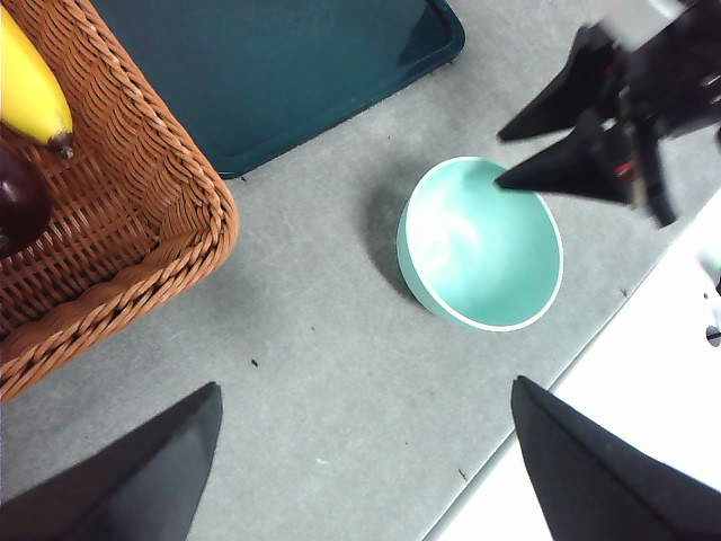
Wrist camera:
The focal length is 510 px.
real distance the dark tray near x=281, y=69 to the basket near x=136, y=168:
13.8 centimeters.
deeper of the basket near x=136, y=168 and the dark tray near x=281, y=69:
The dark tray.
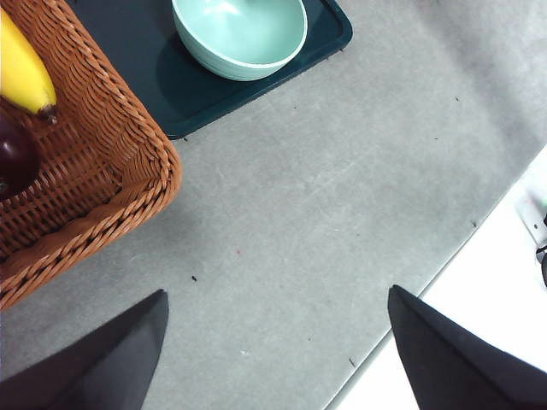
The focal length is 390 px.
real distance the basket near x=95, y=171 to the spot at x=258, y=259:
14.9 centimeters.
deeper of the spot at x=515, y=215 and the basket near x=95, y=171:
The spot at x=515, y=215.
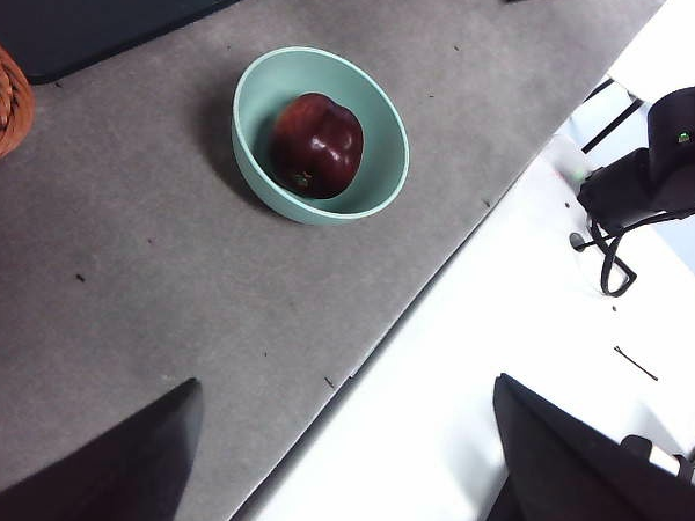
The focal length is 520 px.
real distance the plum near x=315, y=146 to the spot at x=605, y=204:
29.5 centimeters.
deeper of the spot at x=228, y=242 and the spot at x=305, y=43:
The spot at x=305, y=43.
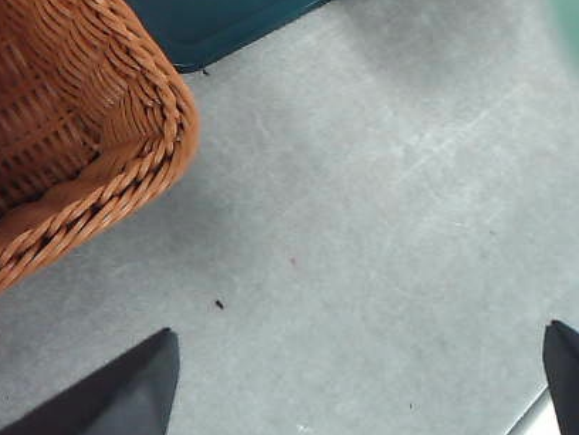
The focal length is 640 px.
real distance the wicker basket near x=85, y=131 to the spot at x=263, y=430:
16.3 centimeters.
deeper of the spot at x=400, y=394 and the spot at x=549, y=364:
The spot at x=400, y=394.
